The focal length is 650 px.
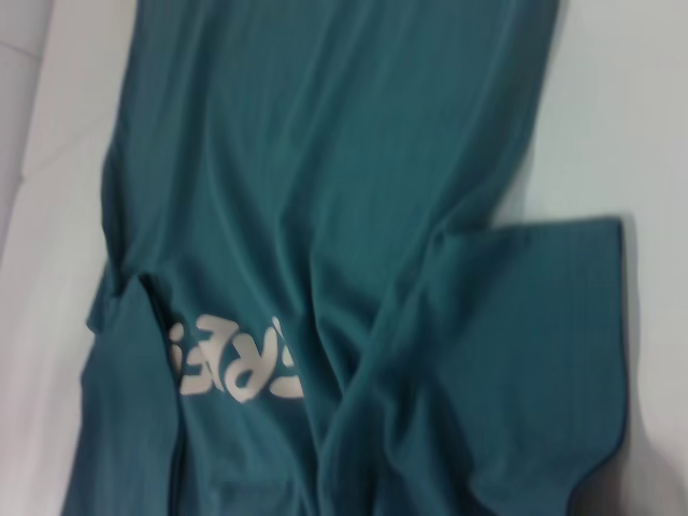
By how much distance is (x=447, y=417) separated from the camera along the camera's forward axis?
0.278 meters

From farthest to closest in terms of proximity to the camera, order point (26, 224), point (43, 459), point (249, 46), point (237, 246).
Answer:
point (26, 224), point (43, 459), point (249, 46), point (237, 246)

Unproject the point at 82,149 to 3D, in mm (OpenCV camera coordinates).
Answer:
(-309, -129, 757)

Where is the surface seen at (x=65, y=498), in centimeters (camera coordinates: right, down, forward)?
(-22.7, 18.9, 52.4)

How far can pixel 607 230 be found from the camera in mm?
248

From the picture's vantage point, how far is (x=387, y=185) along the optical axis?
347mm

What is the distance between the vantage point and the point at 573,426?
0.793ft

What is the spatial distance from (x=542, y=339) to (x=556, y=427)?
0.111ft

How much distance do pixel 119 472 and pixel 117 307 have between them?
0.129 metres

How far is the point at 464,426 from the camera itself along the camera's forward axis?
27.2 cm

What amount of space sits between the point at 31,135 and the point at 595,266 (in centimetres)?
90.0

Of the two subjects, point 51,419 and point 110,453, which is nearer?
point 110,453

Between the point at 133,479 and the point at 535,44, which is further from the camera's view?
the point at 133,479

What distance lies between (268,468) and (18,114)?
826 mm

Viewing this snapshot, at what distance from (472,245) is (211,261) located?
23.5 cm

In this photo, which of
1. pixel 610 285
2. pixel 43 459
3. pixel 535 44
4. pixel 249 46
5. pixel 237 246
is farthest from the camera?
pixel 43 459

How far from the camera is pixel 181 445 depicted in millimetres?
441

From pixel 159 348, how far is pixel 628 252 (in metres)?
0.344

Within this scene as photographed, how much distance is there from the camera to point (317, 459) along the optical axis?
333mm

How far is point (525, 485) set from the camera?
0.822ft

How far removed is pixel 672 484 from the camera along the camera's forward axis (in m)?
0.214

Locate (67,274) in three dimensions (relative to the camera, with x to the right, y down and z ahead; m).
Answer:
(-0.299, 0.014, 0.694)

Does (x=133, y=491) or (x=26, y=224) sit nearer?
(x=133, y=491)
